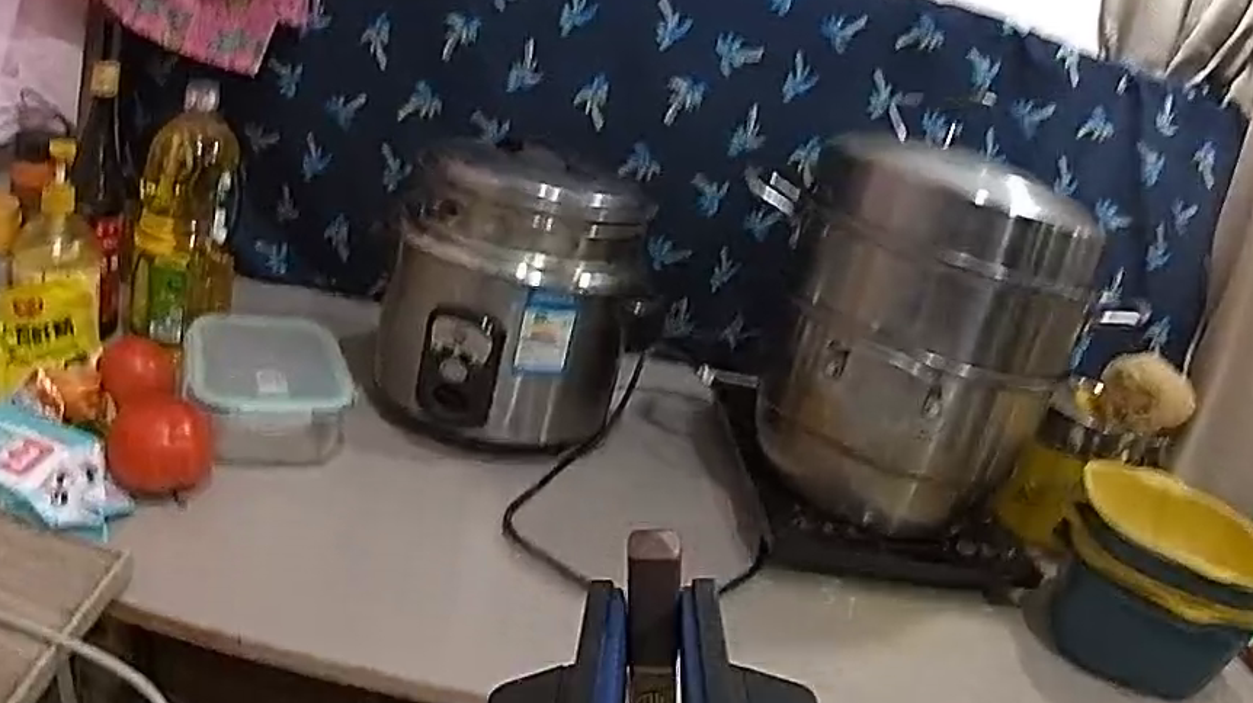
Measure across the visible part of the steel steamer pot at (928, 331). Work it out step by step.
Real span ≈ 35.4 cm
Edge pixels: (750, 181), (1031, 430)
Span in pixels = √((1031 - 750)² + (430 - 181)²) = 375 px
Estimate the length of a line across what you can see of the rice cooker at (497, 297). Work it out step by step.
Real span ≈ 22.5 cm
Edge pixels: (391, 271), (627, 330)
Span in pixels = √((627 - 391)² + (330 - 271)²) = 243 px
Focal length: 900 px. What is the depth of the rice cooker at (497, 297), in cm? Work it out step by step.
Distance = focal length · real span / span in pixels = 900 · 22.5 / 243 = 83.3 cm
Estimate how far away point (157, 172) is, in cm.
73.7
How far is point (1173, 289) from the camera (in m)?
0.98
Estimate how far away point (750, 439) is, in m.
0.88
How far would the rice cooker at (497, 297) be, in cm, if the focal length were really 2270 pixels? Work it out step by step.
Distance = focal length · real span / span in pixels = 2270 · 22.5 / 243 = 210.2 cm
